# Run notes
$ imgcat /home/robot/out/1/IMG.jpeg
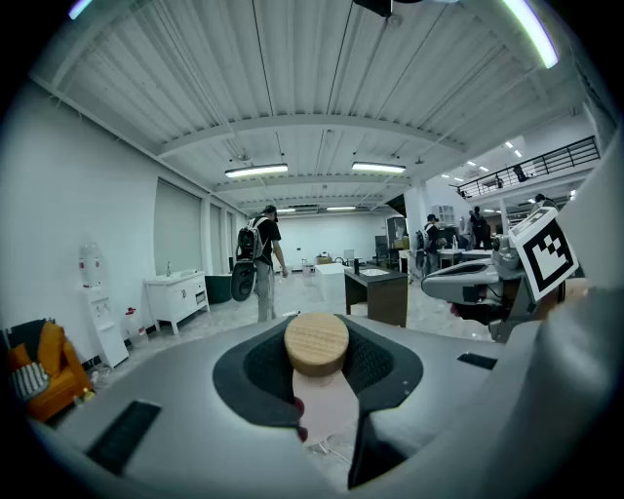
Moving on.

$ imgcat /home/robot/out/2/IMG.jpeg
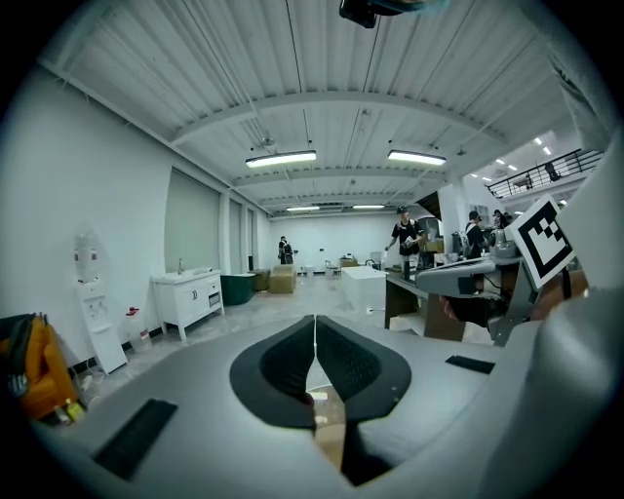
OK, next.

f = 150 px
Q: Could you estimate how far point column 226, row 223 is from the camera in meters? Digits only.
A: 3.42
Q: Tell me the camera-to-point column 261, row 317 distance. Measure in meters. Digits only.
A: 2.31
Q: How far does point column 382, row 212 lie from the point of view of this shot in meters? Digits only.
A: 5.12
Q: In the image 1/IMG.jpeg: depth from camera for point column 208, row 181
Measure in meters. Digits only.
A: 3.11
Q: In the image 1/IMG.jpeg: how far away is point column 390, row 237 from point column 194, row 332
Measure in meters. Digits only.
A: 6.24
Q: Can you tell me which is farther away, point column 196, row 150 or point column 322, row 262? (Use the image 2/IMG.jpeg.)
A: point column 322, row 262
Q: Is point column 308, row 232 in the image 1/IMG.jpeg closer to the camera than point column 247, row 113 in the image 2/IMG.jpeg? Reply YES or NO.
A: NO
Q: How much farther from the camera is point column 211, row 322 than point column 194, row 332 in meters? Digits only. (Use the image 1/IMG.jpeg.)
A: 0.40
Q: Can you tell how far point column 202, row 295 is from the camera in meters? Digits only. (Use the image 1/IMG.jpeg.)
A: 2.37
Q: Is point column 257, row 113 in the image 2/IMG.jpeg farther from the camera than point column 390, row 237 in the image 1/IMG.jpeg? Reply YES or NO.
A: NO
